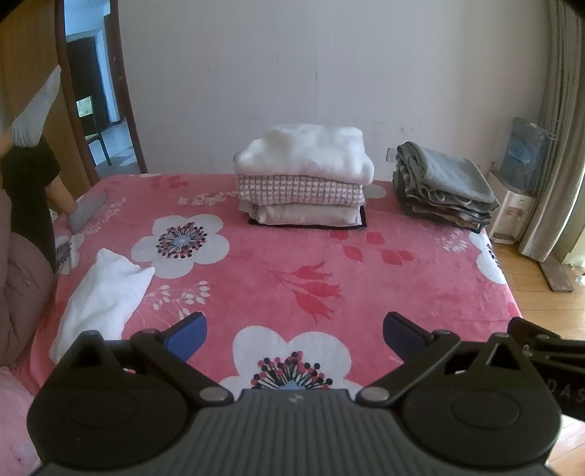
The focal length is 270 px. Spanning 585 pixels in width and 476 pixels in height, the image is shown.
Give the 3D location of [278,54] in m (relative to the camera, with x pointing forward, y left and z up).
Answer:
(1.164, 0.087, 1.037)

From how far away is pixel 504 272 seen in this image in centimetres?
119.7

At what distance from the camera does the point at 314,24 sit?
3.347 ft

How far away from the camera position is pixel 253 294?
1.689 ft

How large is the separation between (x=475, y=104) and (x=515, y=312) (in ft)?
4.205

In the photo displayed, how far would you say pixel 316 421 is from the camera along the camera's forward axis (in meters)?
0.052

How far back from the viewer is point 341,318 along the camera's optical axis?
0.474 meters

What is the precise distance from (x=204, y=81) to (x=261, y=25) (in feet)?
1.555

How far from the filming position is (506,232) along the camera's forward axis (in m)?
1.326

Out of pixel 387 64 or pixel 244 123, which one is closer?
pixel 387 64

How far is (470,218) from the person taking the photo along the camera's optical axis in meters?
0.588

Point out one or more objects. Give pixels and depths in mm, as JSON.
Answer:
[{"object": "pink floral bedspread", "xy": [292, 256], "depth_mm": 588}, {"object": "unfolded white garment", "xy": [102, 293], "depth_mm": 417}]

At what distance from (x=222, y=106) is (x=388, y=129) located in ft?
3.167

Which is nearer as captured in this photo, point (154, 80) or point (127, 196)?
point (127, 196)

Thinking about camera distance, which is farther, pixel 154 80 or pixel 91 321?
pixel 154 80

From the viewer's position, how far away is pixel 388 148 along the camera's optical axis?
1.430 meters

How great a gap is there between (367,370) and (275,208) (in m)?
0.403

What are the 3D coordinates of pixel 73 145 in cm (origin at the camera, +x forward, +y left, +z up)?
(163.7, 189.8, 91.5)
